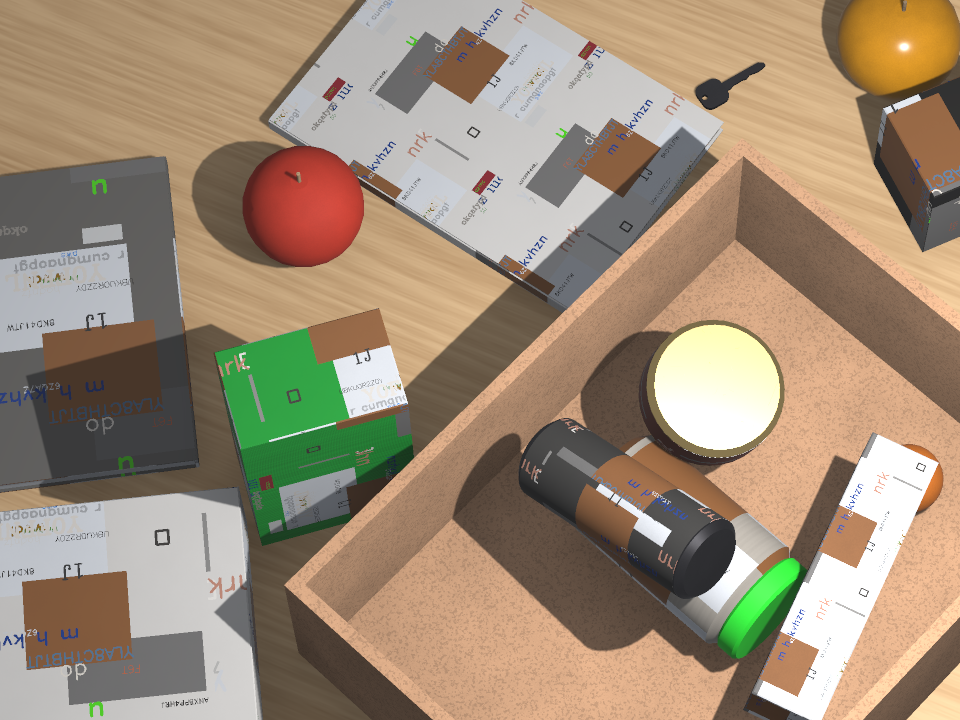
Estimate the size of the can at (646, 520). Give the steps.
Physical size ≈ 14.1 cm
Edge pixels: (529, 442), (724, 572)
Size in the image = √((724 - 529)² + (572 - 442)²) = 234 px
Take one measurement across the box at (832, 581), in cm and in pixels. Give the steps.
Physical size ≈ 4.3 cm
Edge pixels: (808, 571), (874, 601)
Size in the image = √((874 - 808)² + (601 - 571)²) = 72 px
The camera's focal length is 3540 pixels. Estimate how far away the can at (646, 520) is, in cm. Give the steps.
Depth = focal length · physical size / size in the image = 3540 · 14.1 / 234 = 213.3 cm
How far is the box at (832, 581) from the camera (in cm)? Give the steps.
Depth = focal length · physical size / size in the image = 3540 · 4.3 / 72 = 211.4 cm
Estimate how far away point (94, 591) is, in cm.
212.8
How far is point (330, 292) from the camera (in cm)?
227.2
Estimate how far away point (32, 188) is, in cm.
229.4
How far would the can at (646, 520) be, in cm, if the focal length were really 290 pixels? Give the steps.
Depth = focal length · physical size / size in the image = 290 · 14.1 / 234 = 17.5 cm
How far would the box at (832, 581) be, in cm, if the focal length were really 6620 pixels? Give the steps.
Depth = focal length · physical size / size in the image = 6620 · 4.3 / 72 = 395.4 cm
